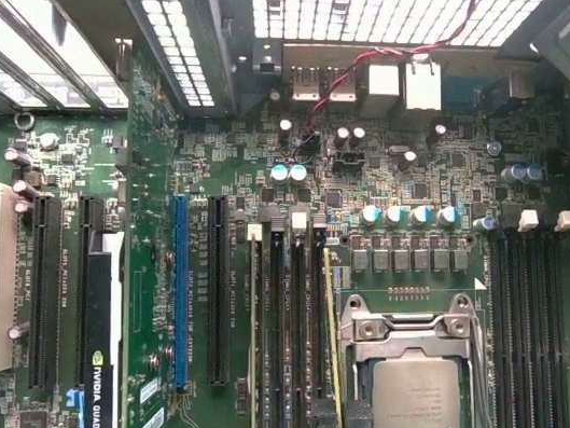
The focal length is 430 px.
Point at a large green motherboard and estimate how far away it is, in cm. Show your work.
Pixel: (224, 359)
Opposite edges: (58, 282), (566, 267)
Apparent span = sqrt((566 - 58)**2 + (282 - 267)**2) = 508 px
Actual span ~ 26.0 cm
Distance from the camera = focal length * actual span / apparent span = 430 * 26.0 / 508 = 22.0 cm
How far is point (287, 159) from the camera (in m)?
0.219
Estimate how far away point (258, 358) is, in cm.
20.8
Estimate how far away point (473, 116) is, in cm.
23.0
